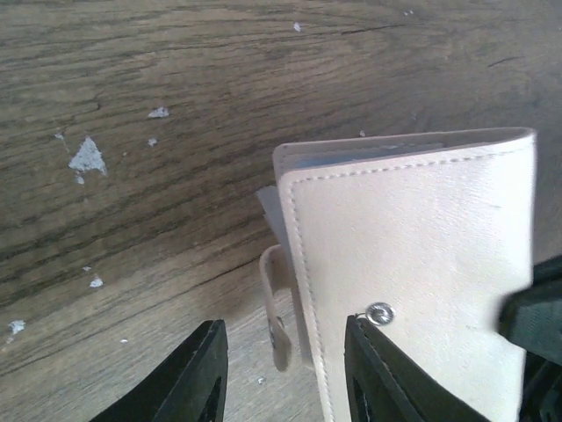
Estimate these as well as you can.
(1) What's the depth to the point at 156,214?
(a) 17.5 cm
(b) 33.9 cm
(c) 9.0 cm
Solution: a
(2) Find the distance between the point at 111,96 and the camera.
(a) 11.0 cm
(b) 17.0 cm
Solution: b
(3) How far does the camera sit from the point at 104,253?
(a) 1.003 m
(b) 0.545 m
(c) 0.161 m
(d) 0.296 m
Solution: c
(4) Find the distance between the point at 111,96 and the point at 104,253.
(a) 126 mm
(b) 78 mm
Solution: b
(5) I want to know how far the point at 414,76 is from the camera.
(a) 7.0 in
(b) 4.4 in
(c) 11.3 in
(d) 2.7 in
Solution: c
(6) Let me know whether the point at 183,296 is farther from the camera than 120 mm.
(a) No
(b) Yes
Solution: b
